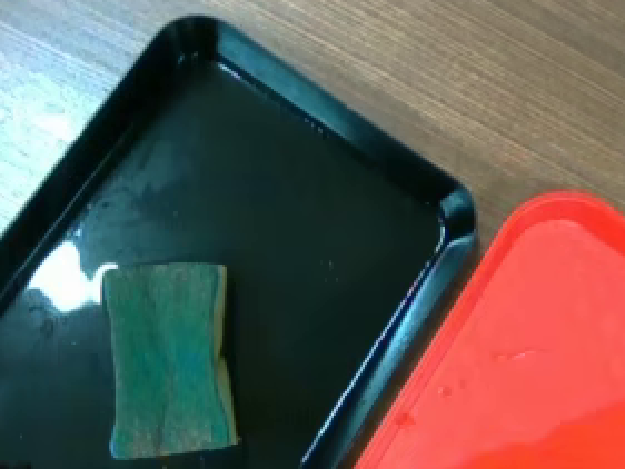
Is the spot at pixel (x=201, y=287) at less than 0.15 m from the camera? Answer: no
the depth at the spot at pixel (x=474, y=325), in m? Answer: It's roughly 0.397 m from the lens.
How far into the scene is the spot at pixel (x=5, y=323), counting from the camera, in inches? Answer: 14.9 in, roughly.
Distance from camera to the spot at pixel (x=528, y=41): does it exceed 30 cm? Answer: yes
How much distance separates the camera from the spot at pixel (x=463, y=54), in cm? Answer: The camera is 42.4 cm from the spot at pixel (x=463, y=54).
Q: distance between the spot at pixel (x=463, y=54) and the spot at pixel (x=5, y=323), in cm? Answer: Straight line: 28.6 cm.
